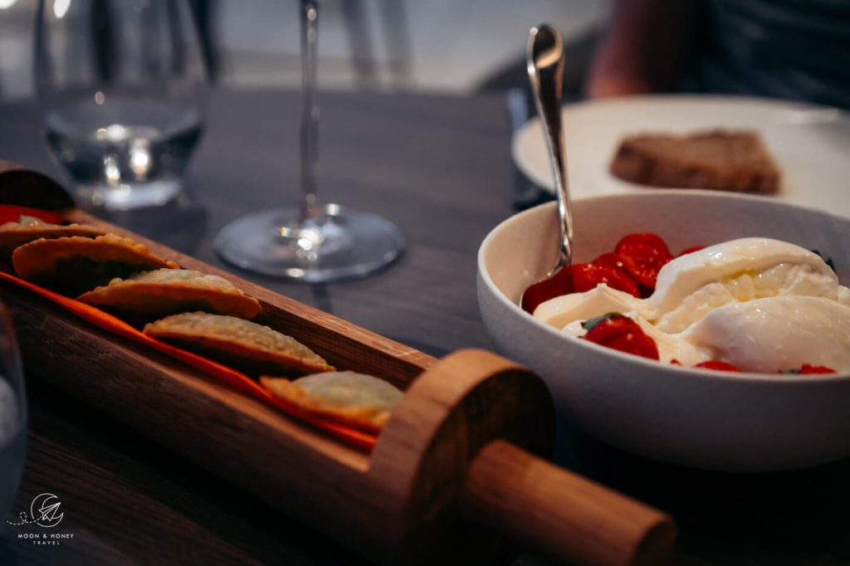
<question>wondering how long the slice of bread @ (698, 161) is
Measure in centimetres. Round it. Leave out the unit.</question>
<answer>10</answer>
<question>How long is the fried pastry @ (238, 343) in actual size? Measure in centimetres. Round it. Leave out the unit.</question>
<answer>6</answer>
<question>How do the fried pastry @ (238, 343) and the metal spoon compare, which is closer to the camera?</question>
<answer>fried pastry</answer>
